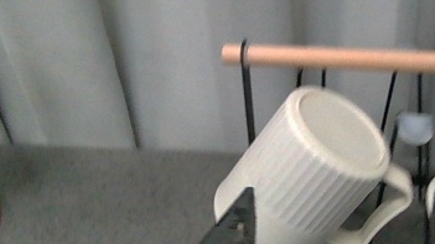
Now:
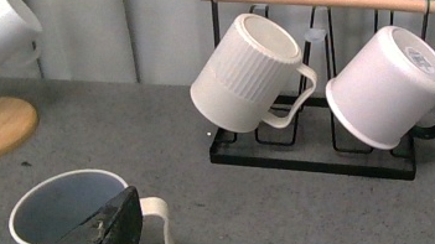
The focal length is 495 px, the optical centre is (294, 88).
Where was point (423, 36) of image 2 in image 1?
out of view
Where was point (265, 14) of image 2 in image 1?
[322, 77]
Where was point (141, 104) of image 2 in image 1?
[142, 186]
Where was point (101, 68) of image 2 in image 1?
[86, 131]
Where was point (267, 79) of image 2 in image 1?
[341, 203]
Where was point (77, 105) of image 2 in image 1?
[54, 190]
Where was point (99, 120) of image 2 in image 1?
[84, 217]
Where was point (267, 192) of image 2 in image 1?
out of view
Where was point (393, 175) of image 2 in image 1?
out of view
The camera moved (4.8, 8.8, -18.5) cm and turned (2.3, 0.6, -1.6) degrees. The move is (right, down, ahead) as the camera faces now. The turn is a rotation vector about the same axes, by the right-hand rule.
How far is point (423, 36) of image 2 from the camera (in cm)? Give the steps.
Same point in image 1: out of view, so can't triangulate
Depth ~ 51.1 cm
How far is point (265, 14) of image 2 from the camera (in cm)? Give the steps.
Same point in image 1: (322, 77)
Lens distortion: small
With the camera's turn undone = (322, 77) rotated by (-2.3, -0.6, 1.6) degrees = (317, 98)
Parallax in y = 98 - 14 = 84 px
Pixels from centre = 98 - 88 = 10 px
Depth = (focal length * move down - pixels from centre * move ahead) / parallax = (495 * 8.8 - 10 * (-18.5)) / 84 = (4356 - (-185)) / 84 = 4541 / 84 = 54.1 cm
